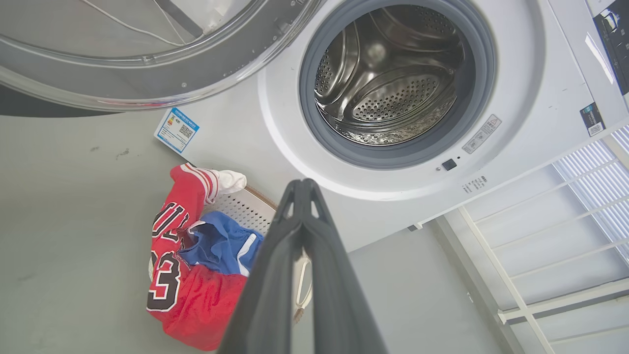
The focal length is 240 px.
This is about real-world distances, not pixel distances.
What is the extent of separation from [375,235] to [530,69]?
0.48 metres

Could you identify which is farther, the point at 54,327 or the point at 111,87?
the point at 54,327

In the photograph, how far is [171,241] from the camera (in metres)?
0.35

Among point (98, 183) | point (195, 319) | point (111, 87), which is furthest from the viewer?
point (98, 183)

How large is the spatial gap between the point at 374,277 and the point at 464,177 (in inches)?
23.23

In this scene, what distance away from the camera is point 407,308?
96.9cm

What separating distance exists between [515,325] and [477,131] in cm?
158.7

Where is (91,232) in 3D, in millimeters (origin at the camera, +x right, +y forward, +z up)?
(-401, 419, -114)

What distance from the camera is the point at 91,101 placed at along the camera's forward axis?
0.18 m

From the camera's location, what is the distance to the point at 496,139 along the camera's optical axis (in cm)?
46.0

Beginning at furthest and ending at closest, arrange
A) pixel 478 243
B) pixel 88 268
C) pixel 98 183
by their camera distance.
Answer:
pixel 478 243
pixel 98 183
pixel 88 268

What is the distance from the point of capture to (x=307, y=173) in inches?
22.17

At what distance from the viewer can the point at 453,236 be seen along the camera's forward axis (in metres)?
1.64

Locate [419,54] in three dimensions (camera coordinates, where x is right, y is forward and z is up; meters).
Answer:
(0.309, 0.682, 0.333)

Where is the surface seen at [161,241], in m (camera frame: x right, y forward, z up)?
(-0.219, 0.343, -0.103)

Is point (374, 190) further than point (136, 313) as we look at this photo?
Yes

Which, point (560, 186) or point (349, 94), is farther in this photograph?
point (560, 186)

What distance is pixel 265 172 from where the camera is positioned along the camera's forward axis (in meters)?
0.58

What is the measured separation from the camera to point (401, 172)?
1.784ft

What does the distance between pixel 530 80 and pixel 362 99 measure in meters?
0.49

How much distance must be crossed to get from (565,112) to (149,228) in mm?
817

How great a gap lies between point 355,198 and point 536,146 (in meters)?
0.37

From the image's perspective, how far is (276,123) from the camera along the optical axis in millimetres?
520
